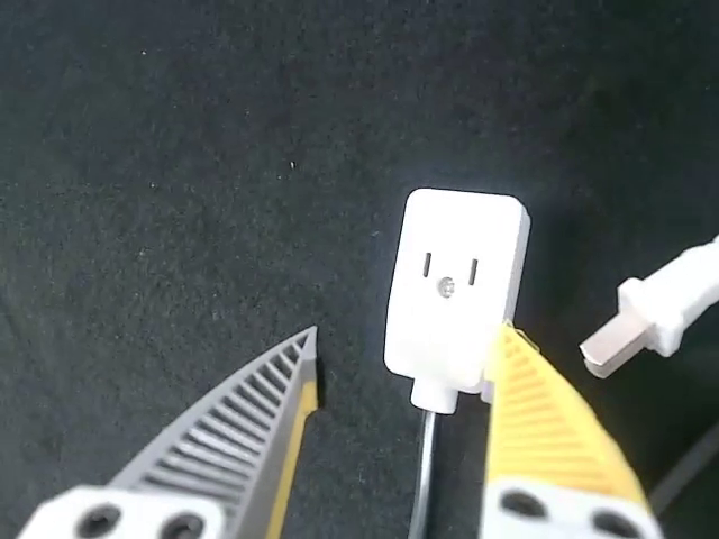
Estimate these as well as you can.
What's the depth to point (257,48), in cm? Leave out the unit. 19.9
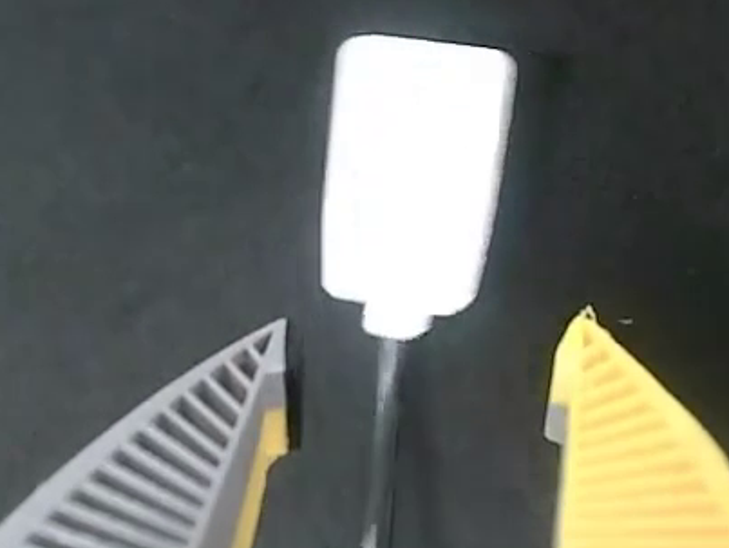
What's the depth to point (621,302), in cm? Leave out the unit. 17.2
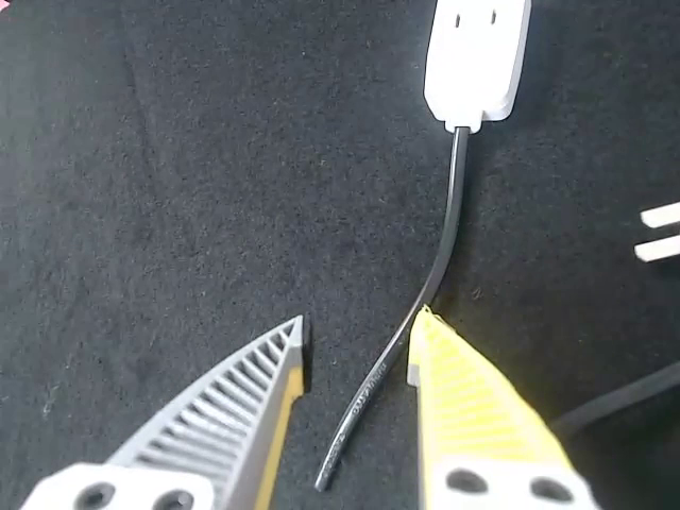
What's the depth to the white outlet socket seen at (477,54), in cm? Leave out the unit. 16.5
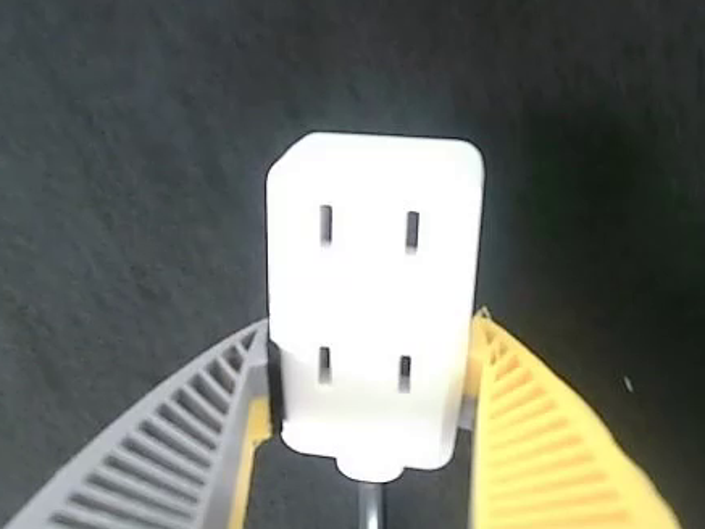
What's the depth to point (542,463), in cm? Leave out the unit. 9.5
